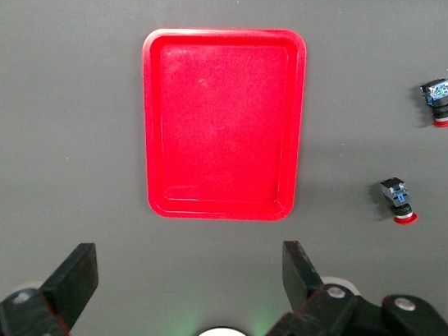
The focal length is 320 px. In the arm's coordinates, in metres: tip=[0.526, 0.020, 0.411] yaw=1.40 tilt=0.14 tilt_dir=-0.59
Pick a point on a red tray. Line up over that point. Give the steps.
Red tray: at (224, 123)
Going straight down, the gripper lands at: (218, 126)
Error right in the image ~ 0.010 m
Error up in the image ~ 0.006 m
Image right, in the arm's axes = (cos(yaw), sin(yaw)) = (cos(1.40), sin(1.40)) = (0.170, 0.985)
Image up, in the arm's axes = (-sin(yaw), cos(yaw)) = (-0.985, 0.170)
Move = error right * image right + error up * image up = 0.010 * (0.170, 0.985) + 0.006 * (-0.985, 0.170) = (-0.004, 0.011) m
Goal = tip + move = (0.526, 0.020) + (-0.004, 0.011) = (0.522, 0.031) m
Length of the move = sqrt((-0.004)**2 + 0.011**2) = 0.012 m
Lined up before the move (within 0.02 m)? 0.012 < 0.02, so yes
